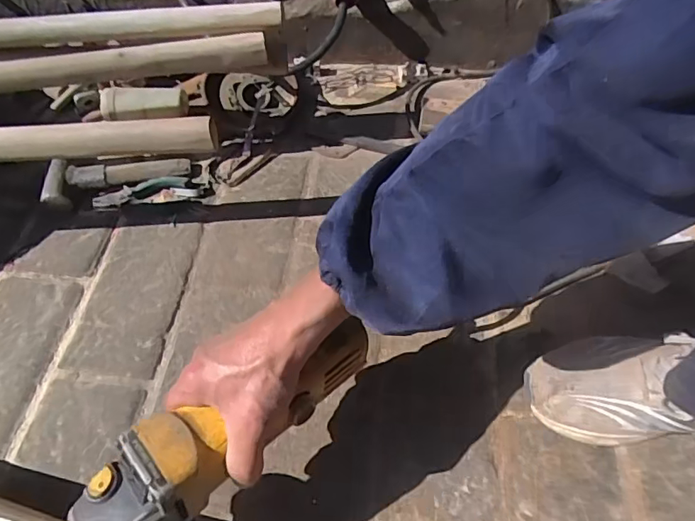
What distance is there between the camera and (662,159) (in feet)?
0.898

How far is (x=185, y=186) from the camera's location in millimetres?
724

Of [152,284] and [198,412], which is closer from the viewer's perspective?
[198,412]

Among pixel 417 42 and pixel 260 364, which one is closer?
pixel 260 364

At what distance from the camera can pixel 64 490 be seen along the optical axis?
0.516 metres

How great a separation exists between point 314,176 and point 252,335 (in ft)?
1.337

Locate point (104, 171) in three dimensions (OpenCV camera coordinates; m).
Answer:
(-0.347, -0.127, 0.721)

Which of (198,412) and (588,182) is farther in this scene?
(198,412)

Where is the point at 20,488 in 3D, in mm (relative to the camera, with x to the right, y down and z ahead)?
(-326, 226, 516)

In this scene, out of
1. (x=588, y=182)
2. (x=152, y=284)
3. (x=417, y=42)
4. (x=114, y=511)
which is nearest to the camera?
(x=588, y=182)

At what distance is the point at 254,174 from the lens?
0.746 m

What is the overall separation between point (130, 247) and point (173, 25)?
0.956ft

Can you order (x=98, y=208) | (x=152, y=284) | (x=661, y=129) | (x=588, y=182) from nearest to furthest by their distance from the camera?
(x=661, y=129) → (x=588, y=182) → (x=152, y=284) → (x=98, y=208)

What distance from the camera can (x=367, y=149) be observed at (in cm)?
77.2

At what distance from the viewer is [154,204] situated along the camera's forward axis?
27.82 inches

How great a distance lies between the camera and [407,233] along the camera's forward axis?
1.135ft

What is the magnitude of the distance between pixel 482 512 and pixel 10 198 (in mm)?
745

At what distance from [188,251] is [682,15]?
0.582 metres

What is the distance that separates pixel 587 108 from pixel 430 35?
2.002ft

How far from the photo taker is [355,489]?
1.718 feet

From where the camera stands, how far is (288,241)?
0.678 m

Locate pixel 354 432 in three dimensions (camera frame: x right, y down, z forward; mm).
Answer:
(7, 179, 552)

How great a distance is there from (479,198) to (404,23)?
0.588 m
